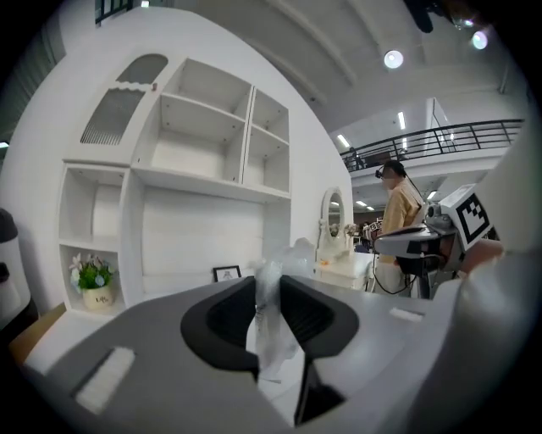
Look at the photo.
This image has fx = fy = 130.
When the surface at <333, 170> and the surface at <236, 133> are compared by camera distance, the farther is the surface at <333, 170>.
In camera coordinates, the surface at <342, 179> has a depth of 1851 mm.
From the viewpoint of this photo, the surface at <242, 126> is 525 mm away.
